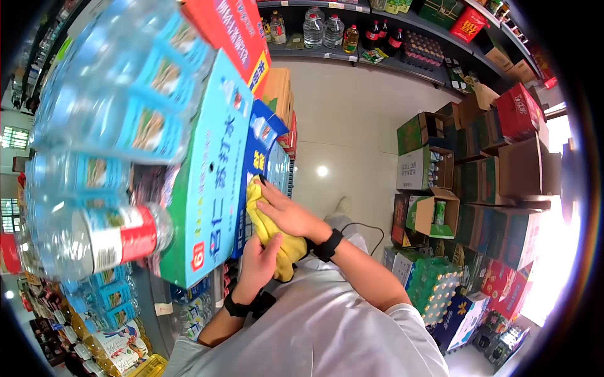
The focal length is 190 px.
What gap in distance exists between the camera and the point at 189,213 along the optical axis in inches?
8.71

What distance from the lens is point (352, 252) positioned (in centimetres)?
33.9

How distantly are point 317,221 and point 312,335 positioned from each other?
0.717 feet

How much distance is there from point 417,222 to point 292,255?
2.580 feet

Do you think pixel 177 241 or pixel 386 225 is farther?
pixel 386 225

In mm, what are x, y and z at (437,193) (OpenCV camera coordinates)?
(826, 33, 776)

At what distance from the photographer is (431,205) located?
76.1 cm

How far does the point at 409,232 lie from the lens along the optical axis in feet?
3.503

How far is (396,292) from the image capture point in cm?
29.6

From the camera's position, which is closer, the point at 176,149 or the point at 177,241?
the point at 176,149

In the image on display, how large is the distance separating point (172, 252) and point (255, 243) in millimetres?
160

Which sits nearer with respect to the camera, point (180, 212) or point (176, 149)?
point (176, 149)

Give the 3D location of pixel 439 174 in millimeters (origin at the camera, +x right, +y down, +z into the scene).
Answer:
(1037, -84, 948)

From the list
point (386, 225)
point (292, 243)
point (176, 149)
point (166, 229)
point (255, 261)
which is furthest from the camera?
point (386, 225)

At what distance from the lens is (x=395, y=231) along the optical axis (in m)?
1.199

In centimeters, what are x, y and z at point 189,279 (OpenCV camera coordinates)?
(-12.5, 12.7, 22.0)

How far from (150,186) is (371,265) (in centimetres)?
40.0

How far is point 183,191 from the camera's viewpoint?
21.9 cm

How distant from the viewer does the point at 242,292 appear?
308 mm

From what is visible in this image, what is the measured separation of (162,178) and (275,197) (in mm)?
232

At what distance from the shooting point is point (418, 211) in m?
0.784

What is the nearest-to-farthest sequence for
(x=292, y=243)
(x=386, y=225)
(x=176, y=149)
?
1. (x=176, y=149)
2. (x=292, y=243)
3. (x=386, y=225)

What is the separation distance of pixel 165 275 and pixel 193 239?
78mm
